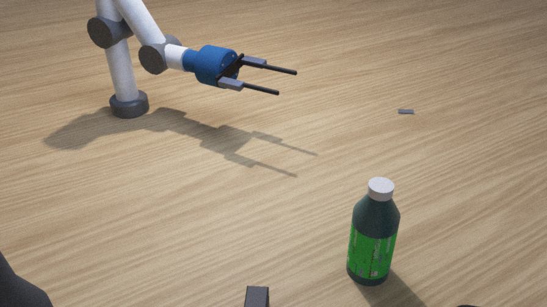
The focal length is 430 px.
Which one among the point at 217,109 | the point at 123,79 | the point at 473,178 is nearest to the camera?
the point at 473,178

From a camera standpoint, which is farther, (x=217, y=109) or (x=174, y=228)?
(x=217, y=109)

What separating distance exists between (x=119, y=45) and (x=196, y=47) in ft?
1.418

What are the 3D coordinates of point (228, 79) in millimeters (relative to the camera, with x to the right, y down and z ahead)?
(-82, -133, 777)

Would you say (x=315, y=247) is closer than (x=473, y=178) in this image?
Yes

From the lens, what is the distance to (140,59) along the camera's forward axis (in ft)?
2.846

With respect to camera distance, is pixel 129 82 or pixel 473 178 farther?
pixel 129 82

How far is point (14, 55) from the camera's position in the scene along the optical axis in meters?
1.249

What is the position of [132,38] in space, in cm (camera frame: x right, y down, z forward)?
(-44.0, -36.1, 134.8)

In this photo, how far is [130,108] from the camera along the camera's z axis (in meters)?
0.926

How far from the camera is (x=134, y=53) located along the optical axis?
1247 mm

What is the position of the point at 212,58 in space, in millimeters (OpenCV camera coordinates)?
(-111, -173, 785)

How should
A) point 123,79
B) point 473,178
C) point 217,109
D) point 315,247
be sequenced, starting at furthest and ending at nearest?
point 217,109
point 123,79
point 473,178
point 315,247

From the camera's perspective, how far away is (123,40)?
0.868 meters

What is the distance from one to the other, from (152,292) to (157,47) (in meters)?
0.478

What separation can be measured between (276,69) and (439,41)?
720 mm

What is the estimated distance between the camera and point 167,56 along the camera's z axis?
2.774 feet

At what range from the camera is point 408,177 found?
2.496ft

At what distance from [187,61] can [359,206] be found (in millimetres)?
470

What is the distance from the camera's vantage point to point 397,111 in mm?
945

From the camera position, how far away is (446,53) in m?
1.212

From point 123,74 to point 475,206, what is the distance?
2.341 feet

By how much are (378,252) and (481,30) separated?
3.613 feet
